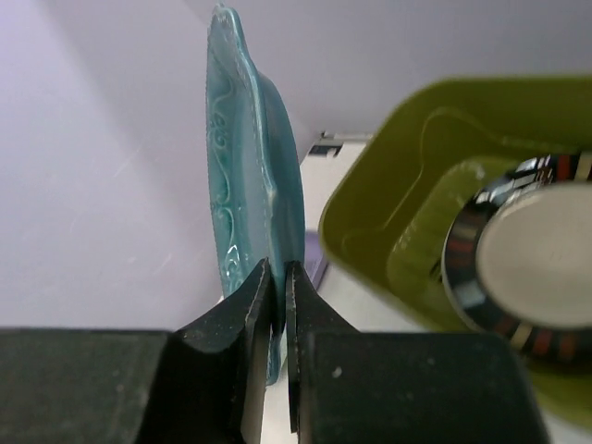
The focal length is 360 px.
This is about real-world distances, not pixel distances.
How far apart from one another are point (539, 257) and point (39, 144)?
2.548ft

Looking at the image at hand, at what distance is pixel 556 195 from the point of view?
0.387 meters

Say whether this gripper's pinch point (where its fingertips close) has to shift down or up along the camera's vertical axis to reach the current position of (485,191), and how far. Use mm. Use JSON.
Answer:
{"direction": "up", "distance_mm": 61}

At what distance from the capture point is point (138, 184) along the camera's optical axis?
741 mm

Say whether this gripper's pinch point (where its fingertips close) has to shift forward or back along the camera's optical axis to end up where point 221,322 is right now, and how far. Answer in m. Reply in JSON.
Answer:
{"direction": "back", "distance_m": 0.066}

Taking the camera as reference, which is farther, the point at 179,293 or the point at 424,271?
the point at 179,293

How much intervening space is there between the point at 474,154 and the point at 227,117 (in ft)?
1.401

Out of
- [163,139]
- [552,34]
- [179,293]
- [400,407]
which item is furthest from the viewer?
[179,293]

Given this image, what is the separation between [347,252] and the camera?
0.476 metres

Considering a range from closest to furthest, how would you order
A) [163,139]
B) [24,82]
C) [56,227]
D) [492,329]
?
[492,329] < [24,82] < [56,227] < [163,139]

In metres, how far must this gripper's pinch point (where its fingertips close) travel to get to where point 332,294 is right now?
0.487

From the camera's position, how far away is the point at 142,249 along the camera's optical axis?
77.3cm

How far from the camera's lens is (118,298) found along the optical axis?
765 millimetres

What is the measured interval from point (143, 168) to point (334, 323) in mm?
744

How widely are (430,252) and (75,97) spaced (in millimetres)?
664

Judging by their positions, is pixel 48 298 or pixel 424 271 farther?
pixel 48 298

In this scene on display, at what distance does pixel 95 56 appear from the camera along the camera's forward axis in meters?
0.654

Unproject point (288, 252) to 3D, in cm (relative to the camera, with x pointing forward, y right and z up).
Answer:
(14.3, -0.3, -1.0)

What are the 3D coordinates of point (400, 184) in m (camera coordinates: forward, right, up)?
(0.522, 0.151, 0.062)

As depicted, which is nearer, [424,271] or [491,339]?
[491,339]

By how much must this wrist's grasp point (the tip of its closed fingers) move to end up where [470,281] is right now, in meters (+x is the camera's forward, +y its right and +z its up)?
(0.255, 0.202, -0.044)

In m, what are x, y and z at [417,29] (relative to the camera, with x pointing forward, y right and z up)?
(0.486, 0.165, 0.269)

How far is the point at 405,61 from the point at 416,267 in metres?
0.315

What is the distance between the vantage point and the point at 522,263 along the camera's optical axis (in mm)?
387

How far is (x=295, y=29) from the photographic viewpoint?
2.035 ft

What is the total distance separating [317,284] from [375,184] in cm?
22.7

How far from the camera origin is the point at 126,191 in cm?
73.1
